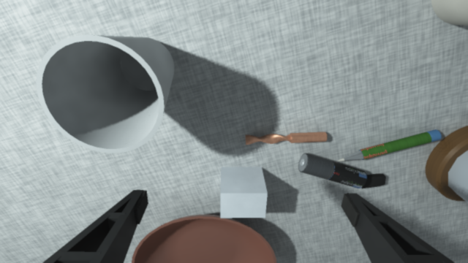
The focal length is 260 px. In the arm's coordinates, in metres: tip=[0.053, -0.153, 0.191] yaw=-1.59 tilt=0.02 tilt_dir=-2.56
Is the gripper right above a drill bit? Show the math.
Drill bit: pixel (289, 137)
Where the gripper would land: (235, 99)
Offset right in the picture ~ 0.057 m
Offset up in the picture ~ -0.037 m
Picture right, in the arm's axes = (cos(yaw), sin(yaw)) = (cos(-1.59), sin(-1.59)) = (-0.019, -1.000)
Picture up, in the arm's axes = (-sin(yaw), cos(yaw)) = (1.000, -0.019)
Move = offset right * picture right + offset up * picture up = 0.057 * (-0.019, -1.000) + (-0.037) * (1.000, -0.019) = (-0.038, -0.056) m
Target = tip + move = (0.053, -0.153) + (-0.038, -0.056) = (0.015, -0.209) m
Length of the move = sqrt((-0.038)**2 + (-0.056)**2) = 0.068 m
Lined up (within 0.02 m)? 0.068 >= 0.02, so no
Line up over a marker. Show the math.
Marker: pixel (394, 145)
Where the gripper would land: (235, 99)
Offset right in the picture ~ 0.167 m
Offset up in the picture ~ -0.043 m
Picture right, in the arm's axes = (cos(yaw), sin(yaw)) = (cos(-1.59), sin(-1.59)) = (-0.019, -1.000)
Picture up, in the arm's axes = (-sin(yaw), cos(yaw)) = (1.000, -0.019)
Move = offset right * picture right + offset up * picture up = 0.167 * (-0.019, -1.000) + (-0.043) * (1.000, -0.019) = (-0.046, -0.166) m
Target = tip + move = (0.053, -0.153) + (-0.046, -0.166) = (0.007, -0.319) m
Length of the move = sqrt((-0.046)**2 + (-0.166)**2) = 0.172 m
Already lined up (within 0.02 m)? 0.172 >= 0.02, so no
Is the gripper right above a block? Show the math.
Block: pixel (243, 192)
Where the gripper would land: (235, 99)
Offset right in the picture ~ 0.008 m
Offset up in the picture ~ -0.078 m
Picture right, in the arm's axes = (cos(yaw), sin(yaw)) = (cos(-1.59), sin(-1.59)) = (-0.019, -1.000)
Picture up, in the arm's axes = (-sin(yaw), cos(yaw)) = (1.000, -0.019)
Move = offset right * picture right + offset up * picture up = 0.008 * (-0.019, -1.000) + (-0.078) * (1.000, -0.019) = (-0.078, -0.007) m
Target = tip + move = (0.053, -0.153) + (-0.078, -0.007) = (-0.025, -0.160) m
Length of the move = sqrt((-0.078)**2 + (-0.007)**2) = 0.078 m
Lined up (within 0.02 m)? 0.078 >= 0.02, so no
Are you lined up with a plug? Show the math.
Plug: pixel (374, 180)
Where the gripper would land: (235, 99)
Offset right in the picture ~ 0.160 m
Offset up in the picture ~ -0.089 m
Picture right, in the arm's axes = (cos(yaw), sin(yaw)) = (cos(-1.59), sin(-1.59)) = (-0.019, -1.000)
Picture up, in the arm's axes = (-sin(yaw), cos(yaw)) = (1.000, -0.019)
Move = offset right * picture right + offset up * picture up = 0.160 * (-0.019, -1.000) + (-0.089) * (1.000, -0.019) = (-0.092, -0.158) m
Target = tip + move = (0.053, -0.153) + (-0.092, -0.158) = (-0.039, -0.311) m
Length of the move = sqrt((-0.092)**2 + (-0.158)**2) = 0.183 m
Lined up (within 0.02 m)? 0.183 >= 0.02, so no
